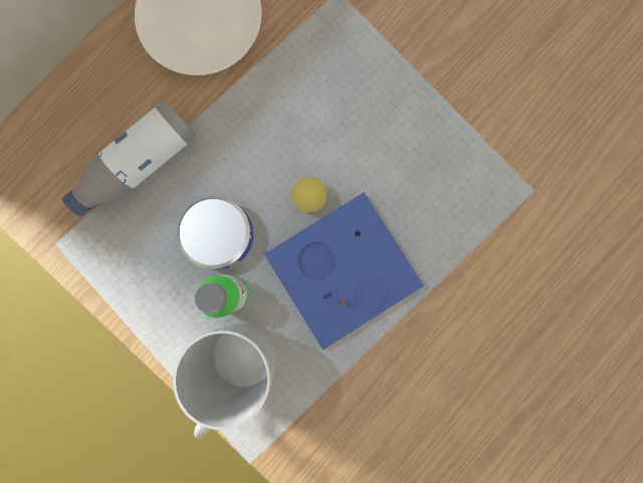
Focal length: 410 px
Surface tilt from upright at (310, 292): 90 degrees
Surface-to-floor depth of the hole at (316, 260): 0.7 cm
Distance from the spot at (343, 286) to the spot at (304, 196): 11.6 cm
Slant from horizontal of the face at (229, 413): 88 degrees
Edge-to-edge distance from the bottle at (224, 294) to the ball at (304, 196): 11.0 cm
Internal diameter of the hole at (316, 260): 4.5 cm
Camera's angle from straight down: 4 degrees
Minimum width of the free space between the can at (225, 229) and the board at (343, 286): 2.0 cm
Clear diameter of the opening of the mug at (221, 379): 8.6 cm
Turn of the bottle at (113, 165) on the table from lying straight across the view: 41 degrees
